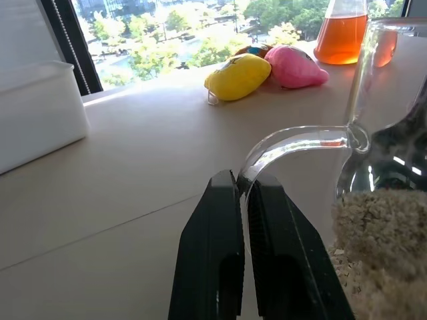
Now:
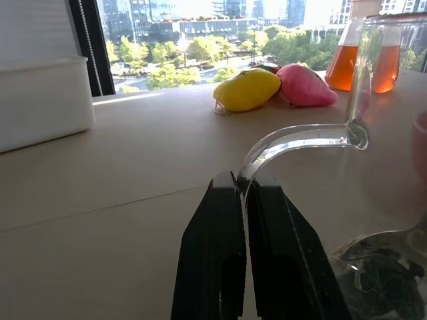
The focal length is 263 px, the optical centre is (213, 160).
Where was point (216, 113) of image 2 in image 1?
[209, 104]
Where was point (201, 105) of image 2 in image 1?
[193, 95]
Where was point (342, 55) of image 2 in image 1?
[330, 28]
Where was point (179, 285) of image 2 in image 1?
on the gripper
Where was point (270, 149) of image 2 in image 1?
moved
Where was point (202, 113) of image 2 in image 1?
[195, 105]
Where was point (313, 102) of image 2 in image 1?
[305, 83]
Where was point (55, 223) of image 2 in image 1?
[79, 248]
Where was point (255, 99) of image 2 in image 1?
[247, 87]
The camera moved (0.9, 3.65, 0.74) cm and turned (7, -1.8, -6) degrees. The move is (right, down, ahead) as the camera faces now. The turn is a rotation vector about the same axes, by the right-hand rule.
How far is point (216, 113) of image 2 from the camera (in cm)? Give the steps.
In image 1: (209, 104)
Lens distortion: small
Corrected for the turn = (209, 104) rotated by (-7, 1.8, 6) degrees = (221, 137)
Shift in y = 137 − 113 = 24 px
Pixels from centre = 137 − 160 = -23 px
Depth = (focal length × move down − pixels from centre × move ahead) / shift = (263 × 3.65 − (-23) × 0.74) / 24 = (959.95 − (-17.02)) / 24 = 976.97 / 24 = 40.7 cm
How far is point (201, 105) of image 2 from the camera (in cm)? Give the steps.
In image 1: (193, 95)
Lens distortion: small
Corrected for the turn = (193, 95) rotated by (-7, 1.8, 6) degrees = (207, 127)
Shift in y = 127 − 105 = 22 px
Pixels from centre = 127 − 160 = -33 px
Depth = (focal length × move down − pixels from centre × move ahead) / shift = (263 × 3.65 − (-33) × 0.74) / 22 = (959.95 − (-24.42)) / 22 = 984.37 / 22 = 44.7 cm
